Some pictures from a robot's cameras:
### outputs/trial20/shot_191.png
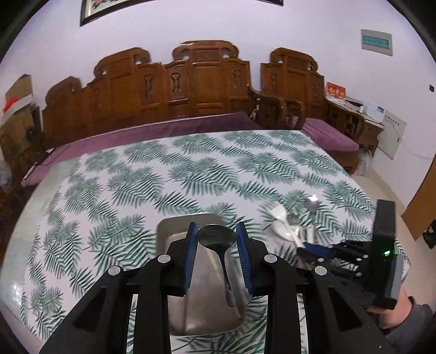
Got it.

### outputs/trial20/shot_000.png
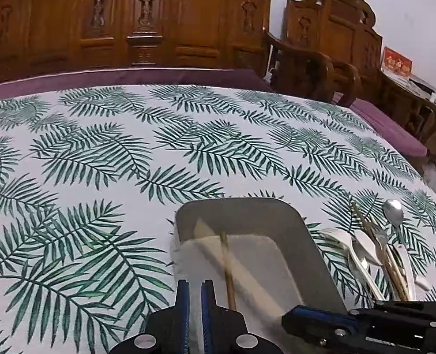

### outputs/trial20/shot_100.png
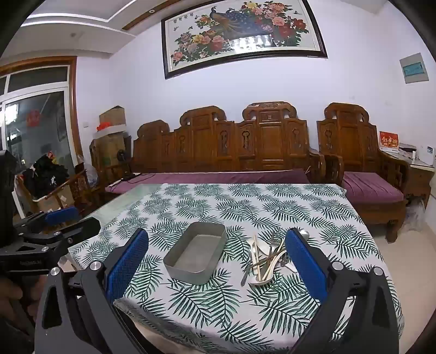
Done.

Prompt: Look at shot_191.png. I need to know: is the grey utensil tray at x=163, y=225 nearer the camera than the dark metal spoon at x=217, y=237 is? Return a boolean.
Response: False

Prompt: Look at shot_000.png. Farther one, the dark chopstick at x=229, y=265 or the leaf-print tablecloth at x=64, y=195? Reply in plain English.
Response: Of the dark chopstick at x=229, y=265 and the leaf-print tablecloth at x=64, y=195, the one sitting further away is the leaf-print tablecloth.

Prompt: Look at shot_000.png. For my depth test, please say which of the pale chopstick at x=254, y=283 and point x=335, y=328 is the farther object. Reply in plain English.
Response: Measured from the camera, the farther of the pale chopstick at x=254, y=283 and point x=335, y=328 is the pale chopstick at x=254, y=283.

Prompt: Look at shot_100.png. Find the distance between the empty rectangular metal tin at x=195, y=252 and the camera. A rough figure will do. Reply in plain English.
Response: The empty rectangular metal tin at x=195, y=252 sits 484mm from the camera.

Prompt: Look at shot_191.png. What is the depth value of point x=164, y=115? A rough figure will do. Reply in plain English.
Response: Looking through the camera, point x=164, y=115 is about 1194mm away.

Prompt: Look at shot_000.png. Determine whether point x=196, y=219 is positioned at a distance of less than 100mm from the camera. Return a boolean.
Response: False

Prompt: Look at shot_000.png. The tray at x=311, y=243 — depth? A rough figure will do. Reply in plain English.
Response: The distance from the camera to the tray at x=311, y=243 is 235mm.

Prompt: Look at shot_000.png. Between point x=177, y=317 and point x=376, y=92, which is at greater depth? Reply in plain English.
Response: Comparing point x=376, y=92 and point x=177, y=317, the more distant object is point x=376, y=92.

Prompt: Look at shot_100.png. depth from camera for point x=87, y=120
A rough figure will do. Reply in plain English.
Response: Looking through the camera, point x=87, y=120 is about 1799mm away.

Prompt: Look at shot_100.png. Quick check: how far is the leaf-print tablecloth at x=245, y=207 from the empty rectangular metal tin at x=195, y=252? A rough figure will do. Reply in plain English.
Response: Measured in 3D, the distance from the leaf-print tablecloth at x=245, y=207 to the empty rectangular metal tin at x=195, y=252 is 319mm.

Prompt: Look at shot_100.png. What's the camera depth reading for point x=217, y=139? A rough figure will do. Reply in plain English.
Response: Point x=217, y=139 is at a depth of 1663mm.

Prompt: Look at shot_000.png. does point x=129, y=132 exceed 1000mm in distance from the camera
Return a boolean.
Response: False

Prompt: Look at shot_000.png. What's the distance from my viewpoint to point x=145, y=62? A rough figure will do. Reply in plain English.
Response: The estimated depth of point x=145, y=62 from the camera is 1160mm.

